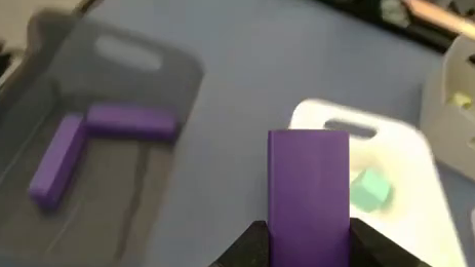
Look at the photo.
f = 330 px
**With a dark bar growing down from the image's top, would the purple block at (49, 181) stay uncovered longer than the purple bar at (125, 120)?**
yes

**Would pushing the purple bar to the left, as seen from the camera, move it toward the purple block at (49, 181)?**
yes

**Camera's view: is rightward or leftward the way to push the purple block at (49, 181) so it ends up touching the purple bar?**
rightward

